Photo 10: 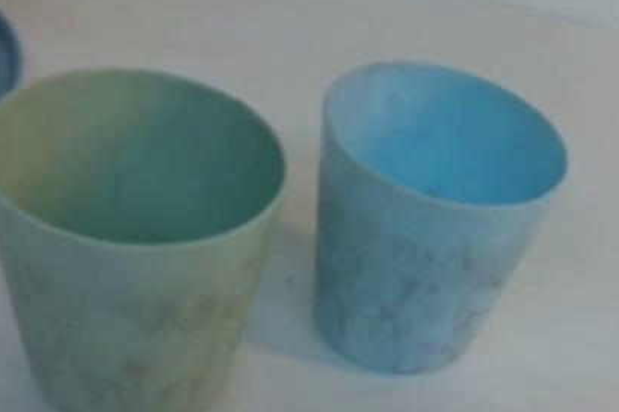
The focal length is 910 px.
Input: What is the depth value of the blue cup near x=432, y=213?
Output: Roughly 25.8 centimetres.
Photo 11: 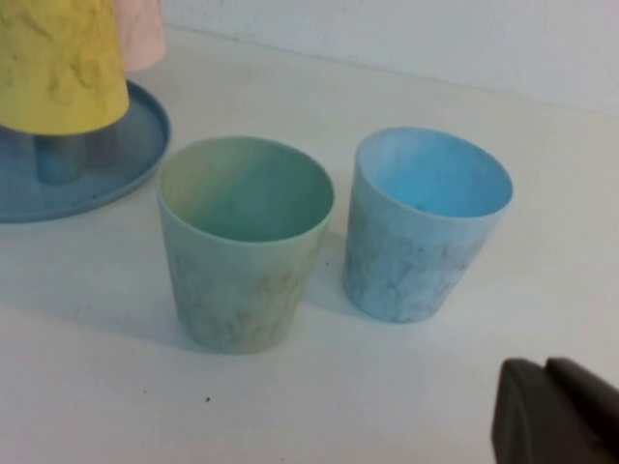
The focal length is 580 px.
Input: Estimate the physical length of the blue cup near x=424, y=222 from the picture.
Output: Roughly 10.5 centimetres.
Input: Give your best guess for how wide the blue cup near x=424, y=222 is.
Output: Roughly 6.9 centimetres.
